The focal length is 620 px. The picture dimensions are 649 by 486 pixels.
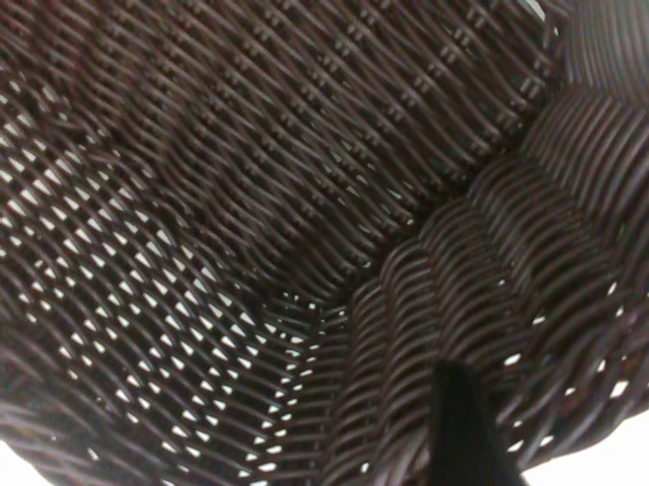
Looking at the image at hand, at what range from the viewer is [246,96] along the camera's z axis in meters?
0.218

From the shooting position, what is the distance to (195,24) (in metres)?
0.215

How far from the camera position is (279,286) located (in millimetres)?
234

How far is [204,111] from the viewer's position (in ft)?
0.731

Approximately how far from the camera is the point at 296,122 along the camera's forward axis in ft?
0.709

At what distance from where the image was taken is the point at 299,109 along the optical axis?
0.215 meters
